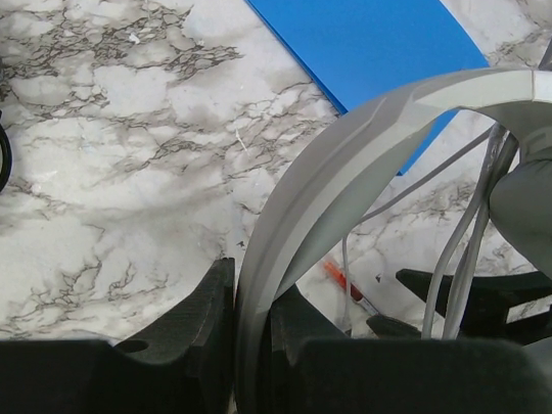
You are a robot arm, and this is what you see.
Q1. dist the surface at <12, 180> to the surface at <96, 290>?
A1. roughly 10.7 cm

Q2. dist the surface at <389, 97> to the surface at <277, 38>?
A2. roughly 29.2 cm

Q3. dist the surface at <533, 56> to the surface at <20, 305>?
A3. roughly 59.7 cm

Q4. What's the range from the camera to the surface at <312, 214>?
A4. roughly 9.9 cm

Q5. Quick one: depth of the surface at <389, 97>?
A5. roughly 11.0 cm

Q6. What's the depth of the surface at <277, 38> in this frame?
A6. roughly 37.2 cm

